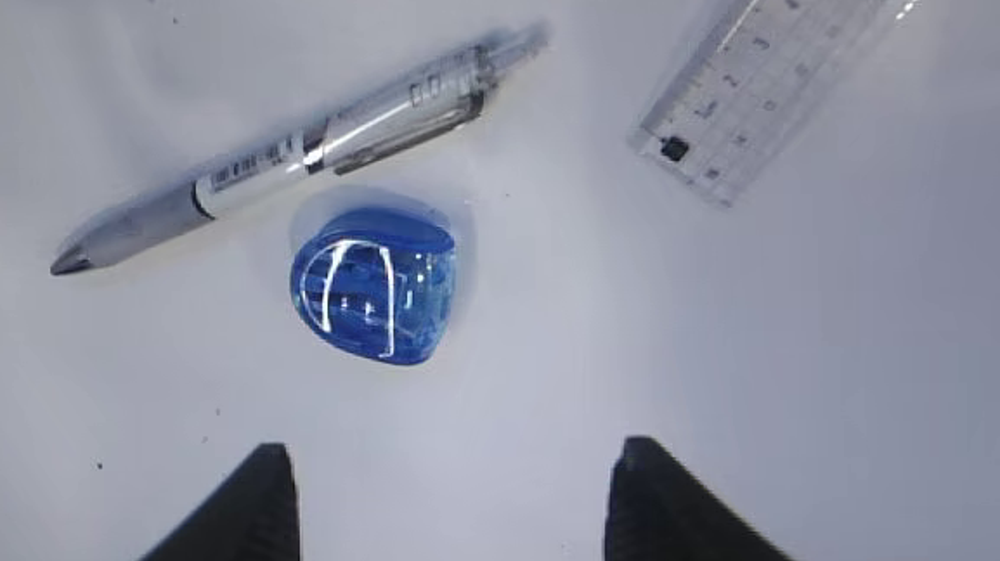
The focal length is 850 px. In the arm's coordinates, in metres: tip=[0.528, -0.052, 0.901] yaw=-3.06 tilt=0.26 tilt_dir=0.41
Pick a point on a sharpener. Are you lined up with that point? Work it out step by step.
Sharpener: pixel (376, 286)
Going straight down, the gripper lands at: (542, 185)
Error right in the picture: about -0.037 m
Error up in the picture: about -0.022 m
Picture right, in the arm's axes = (cos(yaw), sin(yaw)) = (cos(-3.06), sin(-3.06)) = (-0.997, -0.082)
Picture up, in the arm's axes = (-sin(yaw), cos(yaw)) = (0.082, -0.997)
Move = error right * picture right + error up * picture up = -0.037 * (-0.997, -0.082) + (-0.022) * (0.082, -0.997) = (0.035, 0.025) m
Goal = tip + move = (0.528, -0.052) + (0.035, 0.025) = (0.563, -0.027) m
Length of the move = sqrt(0.035^2 + 0.025^2) = 0.043 m
Lined up (within 0.02 m)? 0.043 >= 0.02, so no
